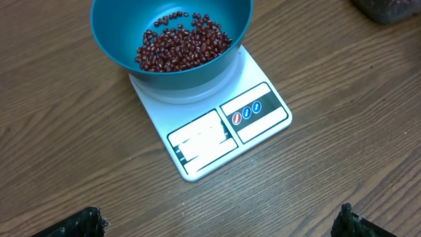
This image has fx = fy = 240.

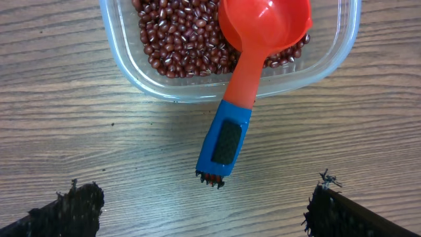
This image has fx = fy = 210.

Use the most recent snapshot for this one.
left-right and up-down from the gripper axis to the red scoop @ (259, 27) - right: 3 centimetres / up: 7 centimetres
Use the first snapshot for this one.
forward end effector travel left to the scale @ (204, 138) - 19 centimetres
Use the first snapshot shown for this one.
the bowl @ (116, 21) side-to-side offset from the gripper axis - left: 12 centimetres
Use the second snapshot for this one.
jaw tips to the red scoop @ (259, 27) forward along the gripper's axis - 8 centimetres
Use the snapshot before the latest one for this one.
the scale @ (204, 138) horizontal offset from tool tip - left: 2 centimetres
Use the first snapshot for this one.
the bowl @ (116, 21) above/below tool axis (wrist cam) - up: 7 centimetres
